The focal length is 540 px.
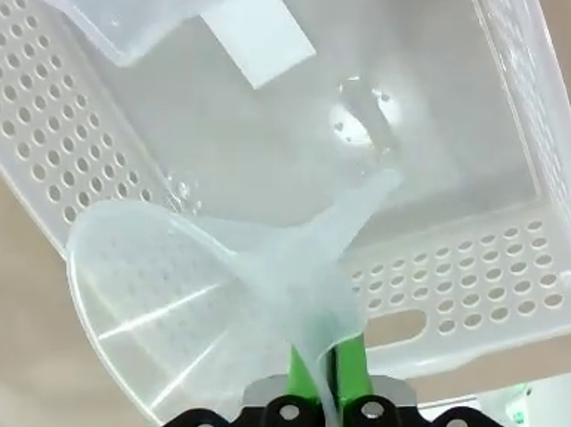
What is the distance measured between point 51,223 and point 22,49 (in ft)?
0.275

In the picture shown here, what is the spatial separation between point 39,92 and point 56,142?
2.6 centimetres

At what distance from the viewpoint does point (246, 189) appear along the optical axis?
11.09 inches

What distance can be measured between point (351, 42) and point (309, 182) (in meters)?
0.077

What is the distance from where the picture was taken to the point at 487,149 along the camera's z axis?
23.8cm

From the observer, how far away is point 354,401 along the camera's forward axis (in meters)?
0.105

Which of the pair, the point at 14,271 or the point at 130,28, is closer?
the point at 130,28

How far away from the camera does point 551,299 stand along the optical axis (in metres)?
0.200

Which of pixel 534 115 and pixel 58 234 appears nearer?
pixel 534 115

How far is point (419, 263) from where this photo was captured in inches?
10.17

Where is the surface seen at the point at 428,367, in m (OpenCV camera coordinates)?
(0.060, 0.066, 0.217)

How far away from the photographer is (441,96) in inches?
9.00

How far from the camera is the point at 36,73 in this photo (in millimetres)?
230

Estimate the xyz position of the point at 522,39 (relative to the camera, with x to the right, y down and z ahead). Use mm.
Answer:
(69, -51, 141)

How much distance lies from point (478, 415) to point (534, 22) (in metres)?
0.107

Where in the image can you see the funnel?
(209, 285)

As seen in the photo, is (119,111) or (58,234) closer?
(58,234)

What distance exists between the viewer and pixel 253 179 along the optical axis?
276 mm
